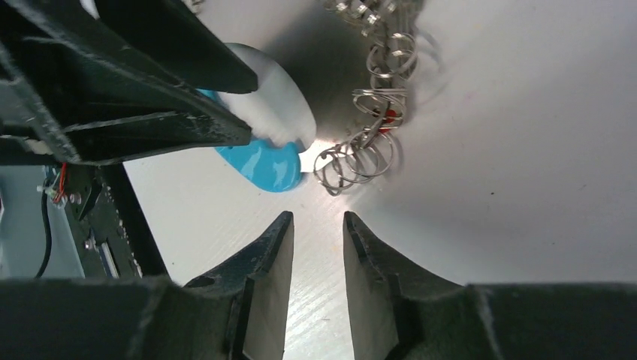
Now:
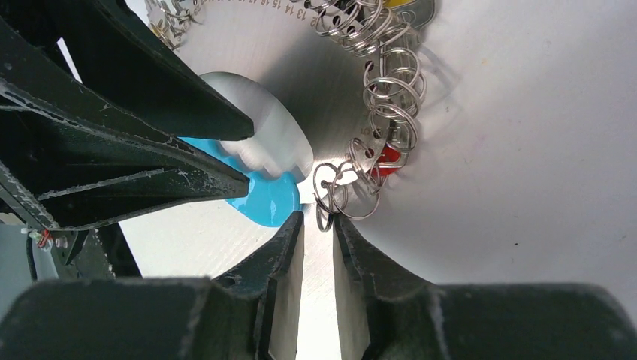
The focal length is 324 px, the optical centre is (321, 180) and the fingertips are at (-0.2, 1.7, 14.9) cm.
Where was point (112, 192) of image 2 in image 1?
[126, 133]
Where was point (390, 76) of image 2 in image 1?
[387, 45]
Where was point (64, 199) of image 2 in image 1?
[86, 134]
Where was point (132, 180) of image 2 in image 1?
[146, 121]
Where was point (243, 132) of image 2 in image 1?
[247, 85]
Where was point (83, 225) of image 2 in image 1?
[101, 160]
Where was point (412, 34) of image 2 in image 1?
[411, 4]
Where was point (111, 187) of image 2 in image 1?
[126, 127]
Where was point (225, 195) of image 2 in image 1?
[229, 142]
